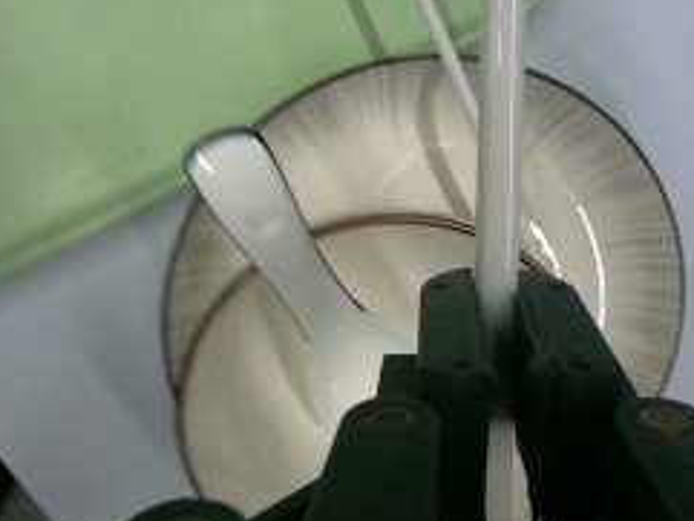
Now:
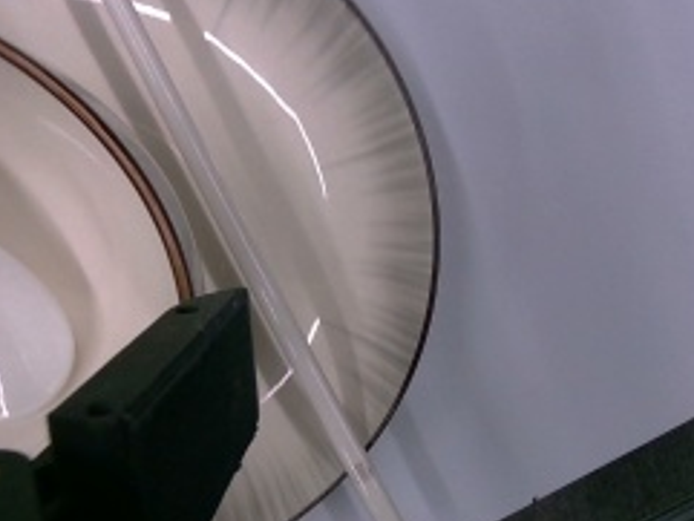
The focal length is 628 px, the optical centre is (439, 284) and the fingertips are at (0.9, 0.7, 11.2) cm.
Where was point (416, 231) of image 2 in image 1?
[664, 299]
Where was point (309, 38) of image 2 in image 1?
[594, 167]
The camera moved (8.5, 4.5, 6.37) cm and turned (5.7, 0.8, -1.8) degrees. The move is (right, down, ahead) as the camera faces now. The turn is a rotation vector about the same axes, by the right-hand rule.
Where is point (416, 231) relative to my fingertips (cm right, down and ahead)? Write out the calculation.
Same point in image 1: (664, 299)
Lens distortion: small
Corrected for the turn = (664, 299) rotated by (-5.7, -0.8, 1.8) degrees = (654, 369)
Shift in x = 654 - 416 = 238 px
Pixels from centre = 654 - 439 = 215 px
Depth = (focal length × move right - pixels from centre × move ahead) / shift = (628 × 8.5 - 215 × 6.37) / 238 = (5338 - 1369.55) / 238 = 3968.45 / 238 = 16.7 cm
Right of the camera = (x - centre x) × depth / focal length = (416 - 439) × 16.7 / 628 = -0.6 cm
Down from the camera = (y - centre y) × depth / focal length = (231 - 284) × 16.7 / 628 = -1.4 cm
Offset = (right, down, depth) - fingertips = (-0.6, -1.4, 16.7) - (0.9, 0.7, 11.2) = (-1.5, -2.1, 5.5) cm
Between the fingers? no
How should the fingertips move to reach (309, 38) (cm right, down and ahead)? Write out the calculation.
Same point in image 1: (594, 167)
Lens distortion: small
Corrected for the turn = (594, 167) rotated by (-5.7, -0.8, 1.8) degrees = (585, 236)
Shift in x = 585 - 309 = 276 px
Pixels from centre = 585 - 439 = 146 px
Depth = (focal length × move right - pixels from centre × move ahead) / shift = (628 × 8.5 - 146 × 6.37) / 276 = (5338 - 930.02) / 276 = 4407.98 / 276 = 16.0 cm
Right of the camera = (x - centre x) × depth / focal length = (309 - 439) × 16.0 / 628 = -3.3 cm
Down from the camera = (y - centre y) × depth / focal length = (38 - 284) × 16.0 / 628 = -6.3 cm
Offset = (right, down, depth) - fingertips = (-3.3, -6.3, 16.0) - (0.9, 0.7, 11.2) = (-4.2, -7.0, 4.8) cm
Between the fingers? no
